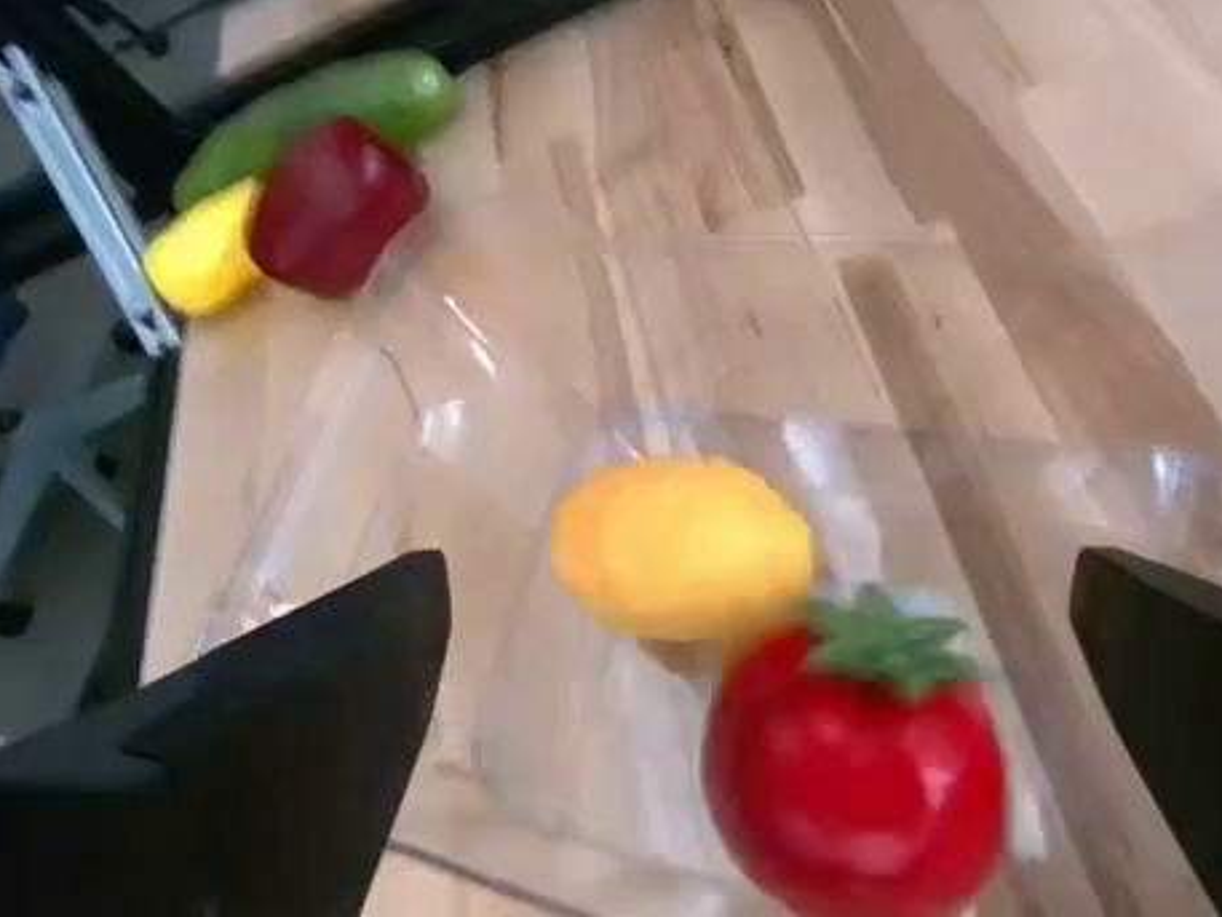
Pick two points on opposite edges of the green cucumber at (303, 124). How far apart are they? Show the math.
Real size ~ 13.9 cm
Opposite edges: (197, 153), (455, 83)
Apparent size = sqrt((455 - 197)**2 + (153 - 83)**2) = 267 px
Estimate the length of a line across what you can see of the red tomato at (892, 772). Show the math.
Real size ~ 6.6 cm
Opposite edges: (704, 772), (1004, 772)
Apparent size = 1004 - 704 = 300 px
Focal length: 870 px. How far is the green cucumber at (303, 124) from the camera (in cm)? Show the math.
Depth = focal length * real size / apparent size = 870 * 13.9 / 267 = 45.3 cm
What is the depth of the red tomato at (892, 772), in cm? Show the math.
Depth = focal length * real size / apparent size = 870 * 6.6 / 300 = 19.1 cm
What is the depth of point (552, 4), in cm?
44.8
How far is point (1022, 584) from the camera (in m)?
0.26
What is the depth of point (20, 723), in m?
1.50
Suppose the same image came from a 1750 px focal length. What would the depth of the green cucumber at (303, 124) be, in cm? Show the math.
Depth = focal length * real size / apparent size = 1750 * 13.9 / 267 = 91.1 cm
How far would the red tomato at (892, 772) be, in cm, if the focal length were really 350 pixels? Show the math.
Depth = focal length * real size / apparent size = 350 * 6.6 / 300 = 7.7 cm
